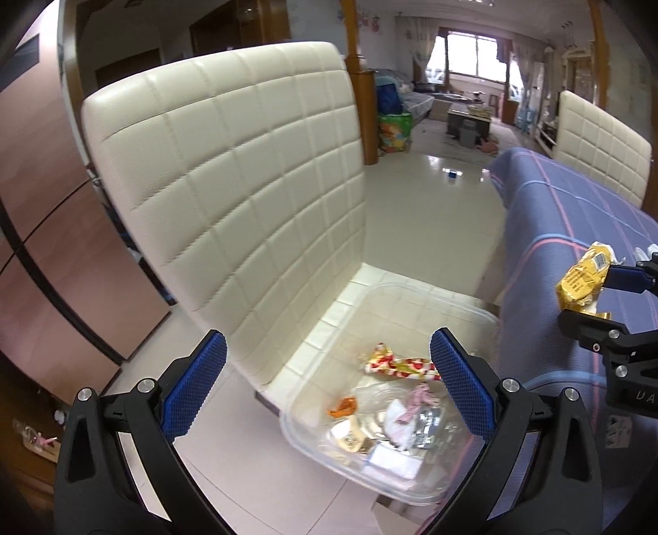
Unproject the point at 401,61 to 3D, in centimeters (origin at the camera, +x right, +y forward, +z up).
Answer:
(159.6, 406.7, 445.0)

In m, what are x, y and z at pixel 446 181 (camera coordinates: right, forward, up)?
(0.976, 1.862, 0.688)

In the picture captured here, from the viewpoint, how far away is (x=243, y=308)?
0.302m

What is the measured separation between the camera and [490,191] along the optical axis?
1.727 metres

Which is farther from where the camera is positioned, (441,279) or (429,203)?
(429,203)

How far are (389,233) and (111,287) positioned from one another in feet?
4.834

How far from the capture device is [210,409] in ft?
2.572

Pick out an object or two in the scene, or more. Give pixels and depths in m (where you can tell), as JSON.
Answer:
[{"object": "cream chair", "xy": [230, 173], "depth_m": 0.242}, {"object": "clear plastic bin", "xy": [473, 309]}, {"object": "wrapper", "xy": [582, 280]}]

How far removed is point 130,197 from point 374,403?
0.415m

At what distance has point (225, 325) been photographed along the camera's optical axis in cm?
27.9

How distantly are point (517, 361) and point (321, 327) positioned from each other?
392mm

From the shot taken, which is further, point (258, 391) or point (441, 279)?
point (441, 279)

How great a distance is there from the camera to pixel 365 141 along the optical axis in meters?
2.023

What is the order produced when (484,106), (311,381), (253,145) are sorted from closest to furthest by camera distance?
(253,145) < (311,381) < (484,106)

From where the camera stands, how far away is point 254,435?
714mm

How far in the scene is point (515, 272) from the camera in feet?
0.823

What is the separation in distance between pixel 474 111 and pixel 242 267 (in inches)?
136.00

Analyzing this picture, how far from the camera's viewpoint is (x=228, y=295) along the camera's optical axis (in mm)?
274
